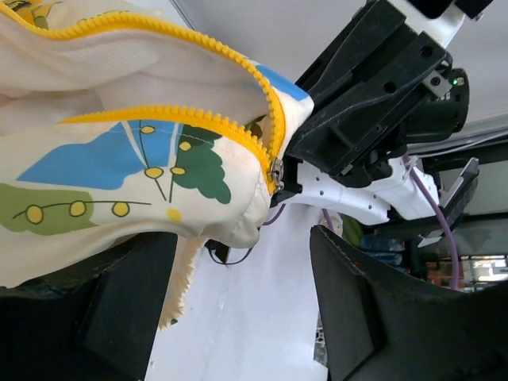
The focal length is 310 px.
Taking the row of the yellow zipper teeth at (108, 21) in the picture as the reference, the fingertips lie below it.
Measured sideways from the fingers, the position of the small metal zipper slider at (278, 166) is 17mm to the right.
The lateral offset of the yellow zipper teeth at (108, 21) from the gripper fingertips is 51mm to the left.
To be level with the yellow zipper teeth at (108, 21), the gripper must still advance 46mm.
